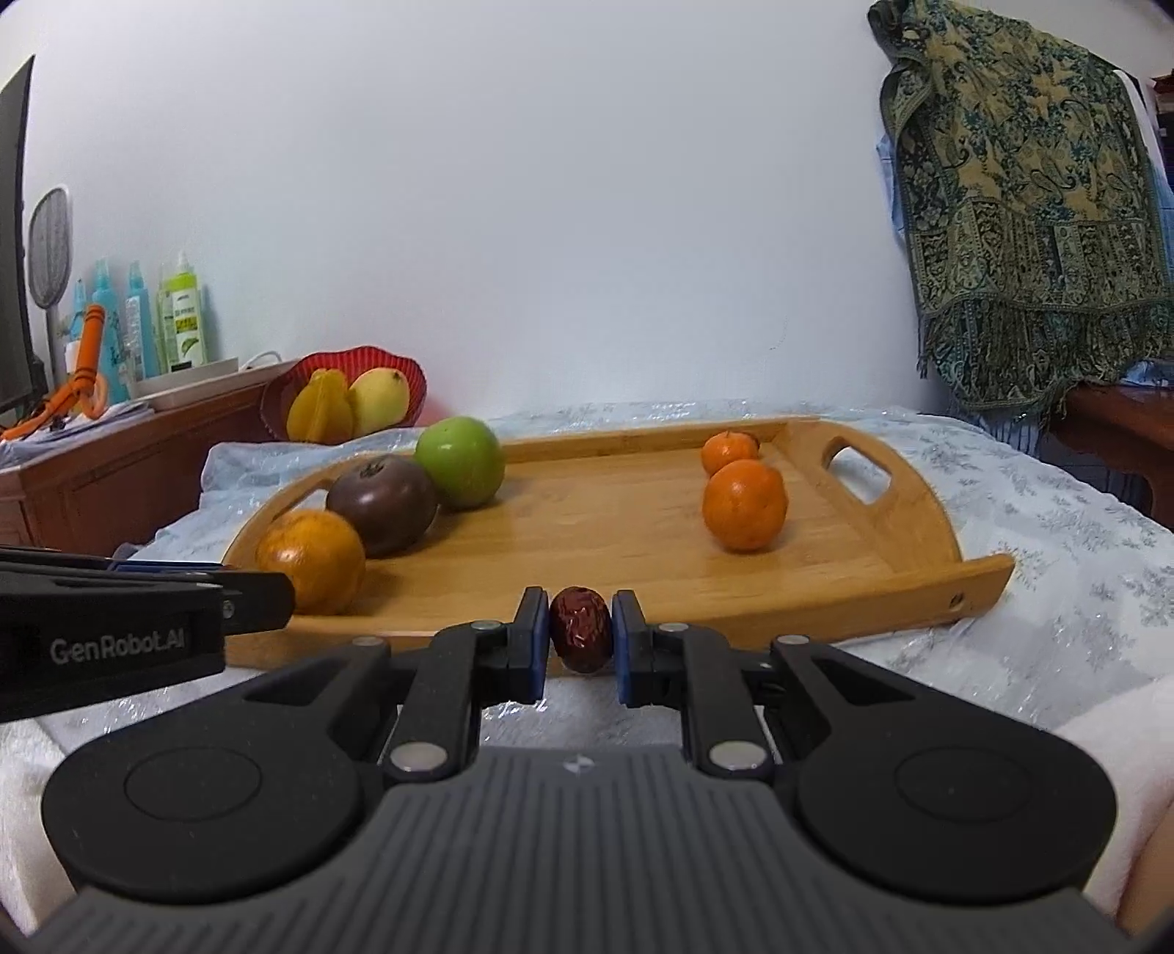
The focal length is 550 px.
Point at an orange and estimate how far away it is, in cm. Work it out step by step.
Position in the image: (743, 505)
Opposite edges: (745, 459), (745, 551)
Apparent size = 551 - 459 = 92 px
Actual size ≈ 4.3 cm
Distance from the camera = focal length · actual size / apparent size = 550 · 4.3 / 92 = 25.7 cm
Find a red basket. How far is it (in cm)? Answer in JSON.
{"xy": [356, 359], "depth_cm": 73.5}
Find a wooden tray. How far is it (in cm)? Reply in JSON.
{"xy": [601, 511], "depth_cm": 32.2}
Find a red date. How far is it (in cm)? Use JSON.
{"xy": [580, 621], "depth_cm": 12.6}
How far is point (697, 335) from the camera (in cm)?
73.0
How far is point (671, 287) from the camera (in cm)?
71.4
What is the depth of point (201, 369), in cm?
54.2
